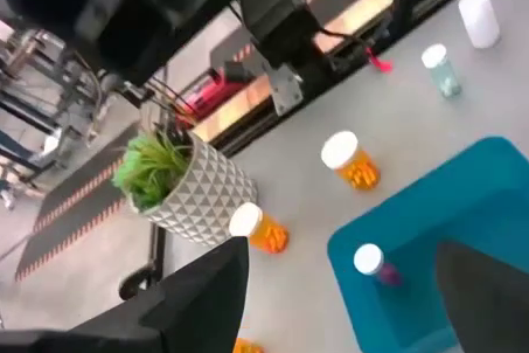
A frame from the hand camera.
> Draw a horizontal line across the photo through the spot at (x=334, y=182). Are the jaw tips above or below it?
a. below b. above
a.
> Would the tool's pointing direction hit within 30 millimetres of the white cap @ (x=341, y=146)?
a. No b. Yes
a.
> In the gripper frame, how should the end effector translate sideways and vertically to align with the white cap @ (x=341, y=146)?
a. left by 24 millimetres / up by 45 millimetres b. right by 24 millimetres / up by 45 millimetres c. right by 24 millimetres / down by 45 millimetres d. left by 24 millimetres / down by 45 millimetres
c.
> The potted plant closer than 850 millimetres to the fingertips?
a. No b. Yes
b.
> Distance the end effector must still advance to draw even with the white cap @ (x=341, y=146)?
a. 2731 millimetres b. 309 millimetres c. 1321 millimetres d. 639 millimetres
b.
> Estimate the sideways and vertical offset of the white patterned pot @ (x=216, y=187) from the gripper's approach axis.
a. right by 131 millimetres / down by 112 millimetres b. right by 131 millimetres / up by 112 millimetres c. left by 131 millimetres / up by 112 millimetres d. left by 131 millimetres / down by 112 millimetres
d.
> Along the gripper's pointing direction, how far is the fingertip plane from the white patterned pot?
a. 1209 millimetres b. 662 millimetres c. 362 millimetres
c.
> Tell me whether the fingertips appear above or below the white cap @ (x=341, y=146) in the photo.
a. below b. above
a.
